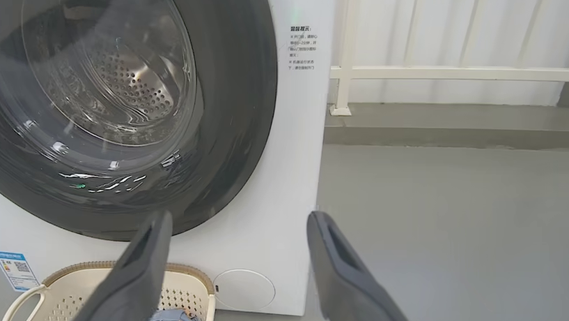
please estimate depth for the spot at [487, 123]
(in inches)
49.7

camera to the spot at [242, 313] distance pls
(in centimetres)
62.4

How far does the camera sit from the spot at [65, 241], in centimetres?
53.0

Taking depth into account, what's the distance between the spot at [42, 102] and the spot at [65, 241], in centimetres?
23.5

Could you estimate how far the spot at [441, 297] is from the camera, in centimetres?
68.8

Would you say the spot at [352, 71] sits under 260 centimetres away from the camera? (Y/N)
Y

